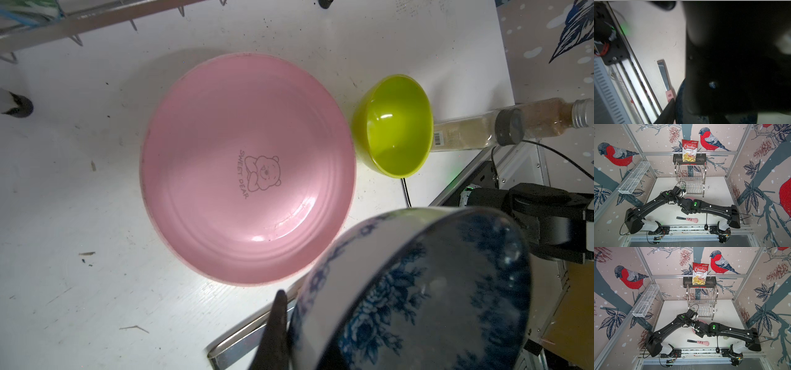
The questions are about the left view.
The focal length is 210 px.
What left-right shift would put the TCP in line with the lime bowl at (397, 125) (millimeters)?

143 mm right.

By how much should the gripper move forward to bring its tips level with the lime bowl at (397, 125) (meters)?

0.225 m.

